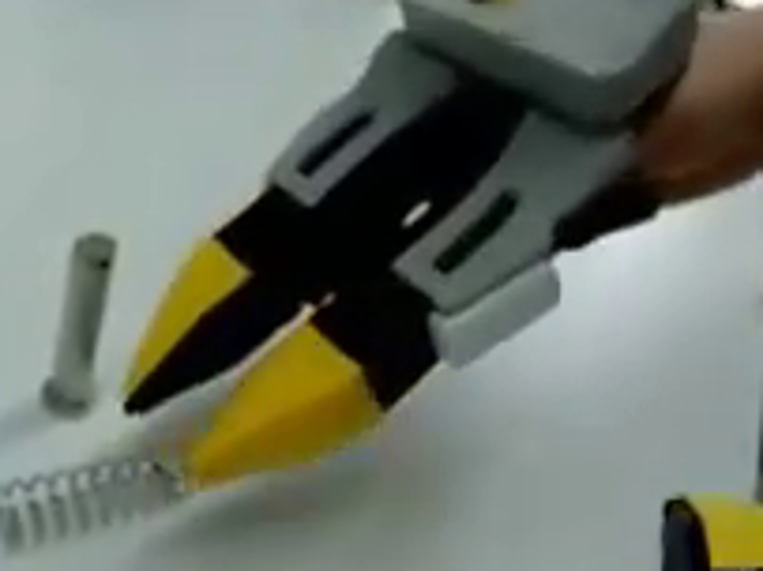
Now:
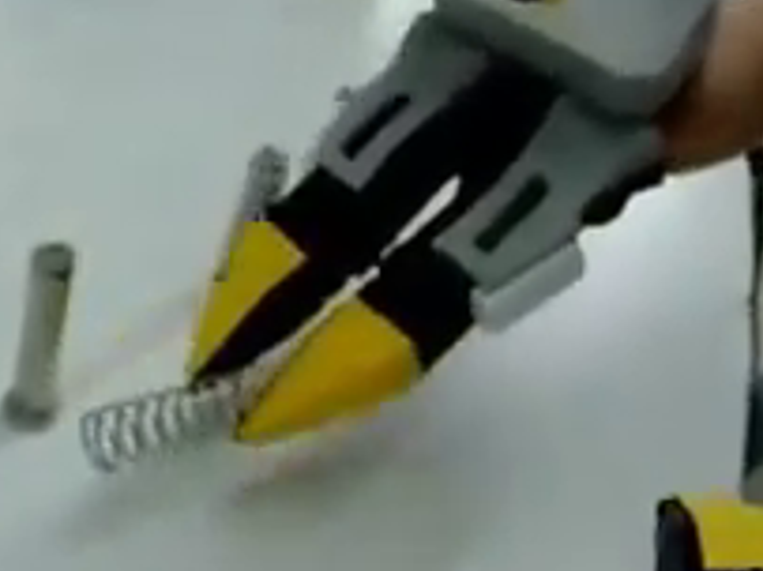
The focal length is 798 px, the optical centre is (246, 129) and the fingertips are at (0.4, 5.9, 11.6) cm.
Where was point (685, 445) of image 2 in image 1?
[702, 440]
